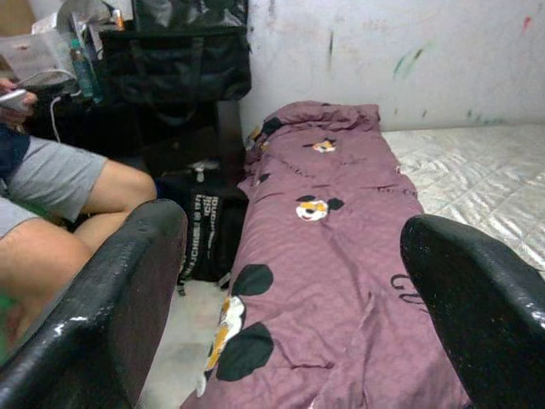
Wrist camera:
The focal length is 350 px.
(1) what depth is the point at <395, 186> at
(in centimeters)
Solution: 93.0cm.
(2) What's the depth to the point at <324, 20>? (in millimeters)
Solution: 1313mm.
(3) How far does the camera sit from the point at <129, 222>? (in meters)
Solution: 0.081m.
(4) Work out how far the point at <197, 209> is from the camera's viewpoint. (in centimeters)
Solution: 119.3cm.
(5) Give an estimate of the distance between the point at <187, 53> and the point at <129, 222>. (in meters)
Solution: 1.056m.
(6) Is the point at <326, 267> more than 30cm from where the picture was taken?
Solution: Yes.
